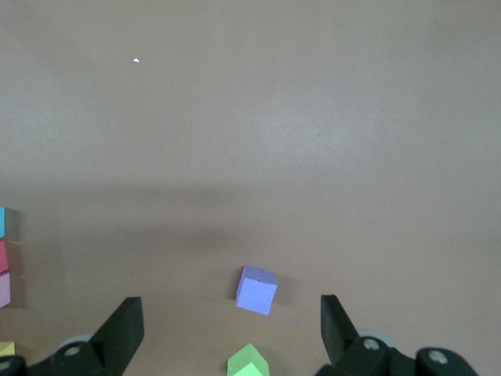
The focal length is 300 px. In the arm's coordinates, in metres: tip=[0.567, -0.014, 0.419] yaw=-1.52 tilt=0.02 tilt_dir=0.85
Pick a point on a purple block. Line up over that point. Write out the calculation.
Purple block: at (256, 289)
Spot straight below the gripper: (248, 198)
Error right in the image ~ 0.013 m
Error up in the image ~ -0.158 m
Image right, in the arm's axes = (cos(yaw), sin(yaw)) = (cos(-1.52), sin(-1.52)) = (0.051, -0.999)
Image up, in the arm's axes = (-sin(yaw), cos(yaw)) = (0.999, 0.051)
Move = error right * image right + error up * image up = 0.013 * (0.051, -0.999) + (-0.158) * (0.999, 0.051) = (-0.157, -0.021) m
Target = tip + move = (0.567, -0.014) + (-0.157, -0.021) = (0.410, -0.035) m
Distance to move = sqrt((-0.157)**2 + (-0.021)**2) = 0.158 m
Lined up before moving (within 0.02 m)? 0.158 >= 0.02, so no
